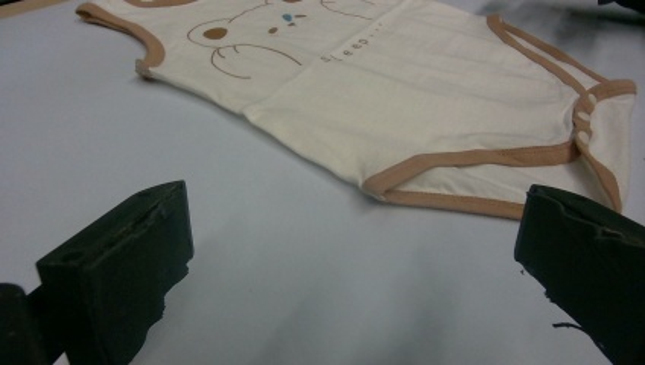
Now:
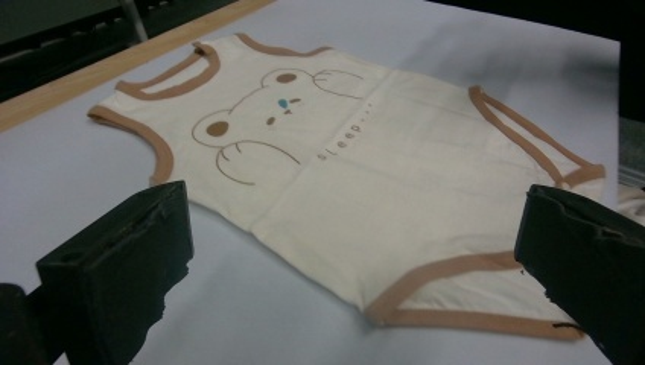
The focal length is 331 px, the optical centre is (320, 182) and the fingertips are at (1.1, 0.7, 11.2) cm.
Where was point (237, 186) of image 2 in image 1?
[231, 79]
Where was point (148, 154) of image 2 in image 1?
[138, 48]
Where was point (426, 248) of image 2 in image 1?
[436, 140]
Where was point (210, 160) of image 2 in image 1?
[205, 56]
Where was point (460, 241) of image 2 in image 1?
[473, 136]
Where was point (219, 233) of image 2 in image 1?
[209, 115]
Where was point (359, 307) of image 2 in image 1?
[358, 181]
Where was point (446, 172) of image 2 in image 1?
[460, 81]
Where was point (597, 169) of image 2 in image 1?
[626, 84]
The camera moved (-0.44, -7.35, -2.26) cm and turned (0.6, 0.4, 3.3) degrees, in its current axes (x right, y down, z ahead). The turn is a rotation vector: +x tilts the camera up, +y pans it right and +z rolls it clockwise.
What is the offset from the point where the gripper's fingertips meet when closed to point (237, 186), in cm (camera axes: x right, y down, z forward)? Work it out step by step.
In image 1: (231, 79)
Lens distortion: small
With the camera's turn undone = (231, 79) rotated by (-0.6, -0.4, -3.3) degrees = (223, 88)
Disparity in y = 88 − 186 = -98 px
Pixels from centre = 88 − 182 = -94 px
Depth = (focal length × move down − pixels from centre × move ahead) ÷ disparity = (331 × (-7.35) − (-94) × (-2.26)) ÷ (-98) = (-2432.85 − 212.44) ÷ (-98) = -2645.29 ÷ (-98) = 27.0 cm
Right of the camera = (x − centre x) × depth ÷ focal length = (237 − 320) × 27.0 ÷ 331 = -6.8 cm
Down from the camera = (y − centre y) × depth ÷ focal length = (186 − 182) × 27.0 ÷ 331 = 0.3 cm
From the fingertips = (right, down, depth) − fingertips = (-6.8, 0.3, 27.0) − (1.1, 0.7, 11.2) = (-7.9, -0.4, 15.8) cm
Would the fingertips close on that exact spot? no
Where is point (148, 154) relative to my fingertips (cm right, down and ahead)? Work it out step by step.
In image 1: (138, 48)
Lens distortion: small
With the camera's turn undone = (138, 48) rotated by (-0.6, -0.4, -3.3) degrees = (128, 62)
Disparity in y = 62 − 154 = -92 px
Pixels from centre = 62 − 182 = -120 px
Depth = (focal length × move down − pixels from centre × move ahead) ÷ disparity = (331 × (-7.35) − (-120) × (-2.26)) ÷ (-92) = (-2432.85 − 271.2) ÷ (-92) = -2704.05 ÷ (-92) = 29.4 cm
Right of the camera ≈ -15.5 cm
Down from the camera ≈ -2.5 cm
From the fingertips = (right, down, depth) − fingertips = (-15.5, -2.5, 29.4) − (1.1, 0.7, 11.2) = (-16.6, -3.2, 18.2) cm
Would the fingertips close on that exact spot? no
